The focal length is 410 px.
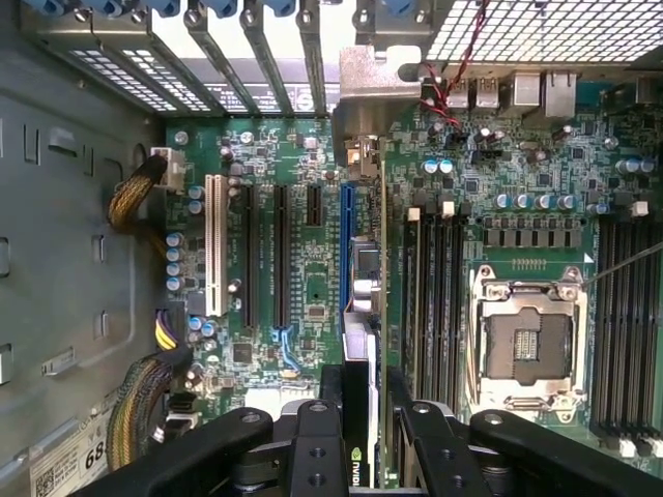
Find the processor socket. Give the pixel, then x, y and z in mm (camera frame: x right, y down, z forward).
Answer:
(528,347), at (126, 61, 260)

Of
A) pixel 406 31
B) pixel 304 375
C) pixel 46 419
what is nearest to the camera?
pixel 406 31

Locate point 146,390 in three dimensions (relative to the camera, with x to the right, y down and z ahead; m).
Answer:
(-0.085, 0.063, 0.186)

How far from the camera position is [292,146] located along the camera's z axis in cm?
25.4

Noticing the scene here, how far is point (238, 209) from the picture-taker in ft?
0.834

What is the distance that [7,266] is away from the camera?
145 millimetres

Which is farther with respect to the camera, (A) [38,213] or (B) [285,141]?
(B) [285,141]

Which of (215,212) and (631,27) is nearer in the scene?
(631,27)

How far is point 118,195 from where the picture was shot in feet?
0.620

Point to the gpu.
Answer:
(363,295)

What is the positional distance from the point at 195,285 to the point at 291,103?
0.413ft

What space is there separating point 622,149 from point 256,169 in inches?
9.03

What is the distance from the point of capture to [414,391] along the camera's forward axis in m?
0.260

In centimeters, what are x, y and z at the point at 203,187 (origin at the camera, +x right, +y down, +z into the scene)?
(-8.0, -4.0, 25.4)

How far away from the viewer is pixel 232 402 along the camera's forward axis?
265 mm

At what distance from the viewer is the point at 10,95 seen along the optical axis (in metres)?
0.145

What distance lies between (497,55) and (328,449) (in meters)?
0.205

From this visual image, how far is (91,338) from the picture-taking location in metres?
0.196

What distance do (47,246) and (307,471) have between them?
0.147 meters
